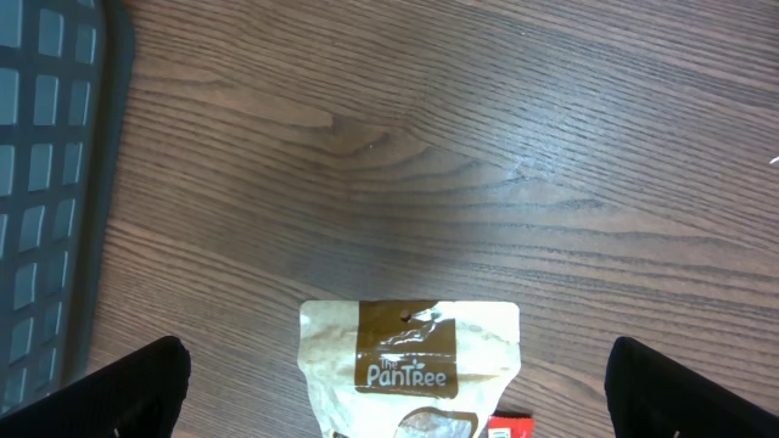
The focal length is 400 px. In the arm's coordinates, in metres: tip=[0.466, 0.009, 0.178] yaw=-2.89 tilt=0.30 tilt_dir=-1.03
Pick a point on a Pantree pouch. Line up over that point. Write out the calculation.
Pantree pouch: pixel (409, 363)
Spot straight below the gripper: (413, 225)
Error right in the picture ≈ 0.001 m
Error up in the picture ≈ -0.092 m
Picture right, in the arm's axes = (cos(yaw), sin(yaw)) = (cos(-2.89), sin(-2.89)) = (-0.969, -0.249)
Picture up, in the arm's axes = (-sin(yaw), cos(yaw)) = (0.249, -0.969)
Move = error right × picture right + error up × picture up = 0.001 × (-0.969, -0.249) + (-0.092) × (0.249, -0.969) = (-0.024, 0.089) m
Target = tip + move = (0.466, 0.009) + (-0.024, 0.089) = (0.442, 0.098) m
Distance to move = √((-0.024)² + 0.089²) = 0.092 m
Already lined up (within 0.02 m)? 0.092 ≥ 0.02, so no
